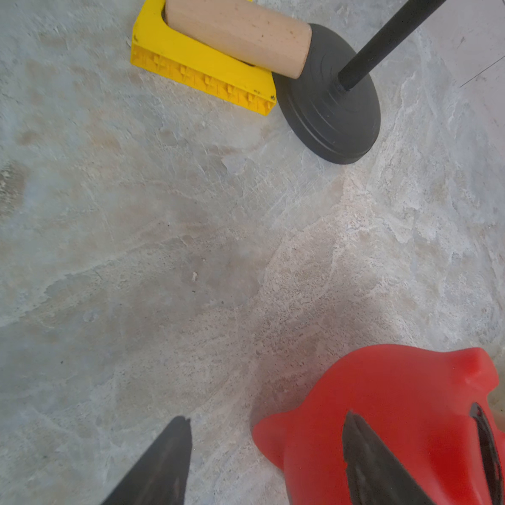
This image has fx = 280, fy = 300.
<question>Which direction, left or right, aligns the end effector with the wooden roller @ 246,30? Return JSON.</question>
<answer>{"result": "left"}</answer>
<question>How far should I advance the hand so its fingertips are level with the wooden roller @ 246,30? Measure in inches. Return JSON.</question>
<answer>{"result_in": 6.2}</answer>
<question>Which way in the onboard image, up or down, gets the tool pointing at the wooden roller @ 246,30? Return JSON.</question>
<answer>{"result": "up"}</answer>
